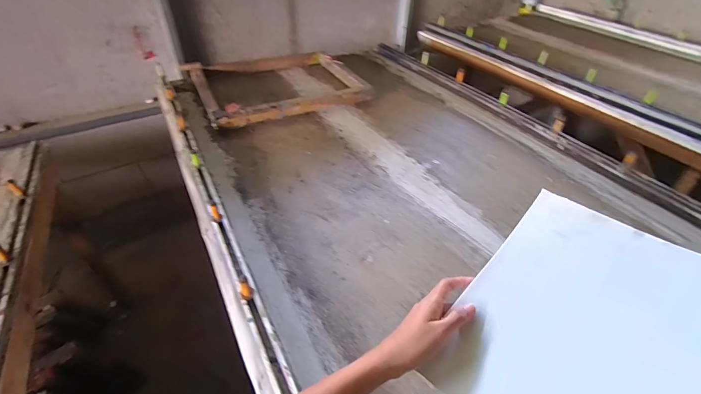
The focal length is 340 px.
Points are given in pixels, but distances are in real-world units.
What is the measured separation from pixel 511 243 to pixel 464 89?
2.884 ft

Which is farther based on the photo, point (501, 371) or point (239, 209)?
point (239, 209)

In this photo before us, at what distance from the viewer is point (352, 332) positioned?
52.3cm

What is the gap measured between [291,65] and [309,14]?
1.701 ft

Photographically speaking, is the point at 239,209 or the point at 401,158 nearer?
the point at 239,209

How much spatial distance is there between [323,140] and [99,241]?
4.277 feet

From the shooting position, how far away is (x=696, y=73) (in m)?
1.291

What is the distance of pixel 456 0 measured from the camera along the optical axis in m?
2.222

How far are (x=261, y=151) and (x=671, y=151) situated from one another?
116.0 cm

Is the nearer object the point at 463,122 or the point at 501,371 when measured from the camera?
the point at 501,371

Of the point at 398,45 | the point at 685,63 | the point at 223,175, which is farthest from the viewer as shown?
the point at 398,45

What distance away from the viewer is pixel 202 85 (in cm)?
110.6

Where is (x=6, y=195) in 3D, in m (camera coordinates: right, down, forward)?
(-0.833, -0.002, 0.803)

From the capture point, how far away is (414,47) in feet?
6.504

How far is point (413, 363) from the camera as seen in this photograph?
1.103ft

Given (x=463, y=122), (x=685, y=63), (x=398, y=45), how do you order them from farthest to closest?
(x=398, y=45)
(x=685, y=63)
(x=463, y=122)

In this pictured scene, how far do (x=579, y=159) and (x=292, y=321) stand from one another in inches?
31.50

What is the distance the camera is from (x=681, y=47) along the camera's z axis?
5.066 feet

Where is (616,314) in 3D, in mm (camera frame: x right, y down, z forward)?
(256, 114, 334)

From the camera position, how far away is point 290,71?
4.305 ft

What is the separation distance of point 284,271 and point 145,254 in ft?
4.957

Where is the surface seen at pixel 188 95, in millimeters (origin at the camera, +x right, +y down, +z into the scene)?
(-509, -318, 1059)

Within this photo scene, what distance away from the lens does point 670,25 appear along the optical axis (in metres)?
1.848
